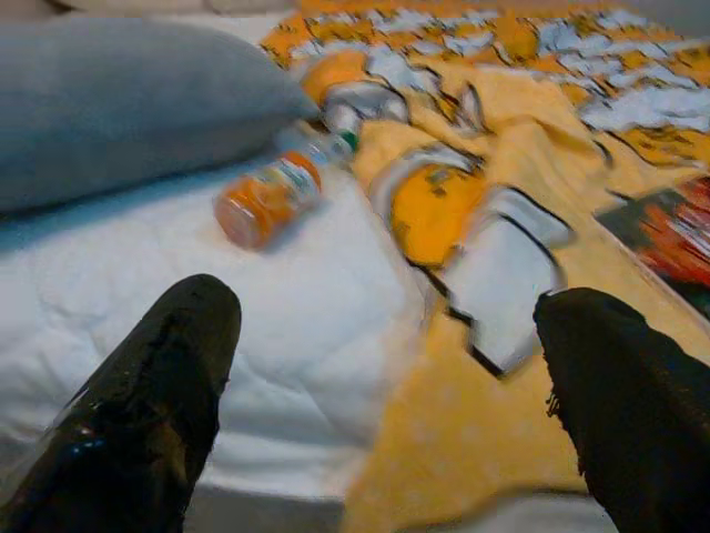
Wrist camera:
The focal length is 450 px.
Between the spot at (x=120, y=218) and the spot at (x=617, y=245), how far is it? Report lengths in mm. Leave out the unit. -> 451
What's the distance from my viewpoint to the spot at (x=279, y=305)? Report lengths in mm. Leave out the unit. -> 363
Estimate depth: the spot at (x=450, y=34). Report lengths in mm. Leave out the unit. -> 950
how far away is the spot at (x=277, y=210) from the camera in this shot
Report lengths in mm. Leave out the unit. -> 404
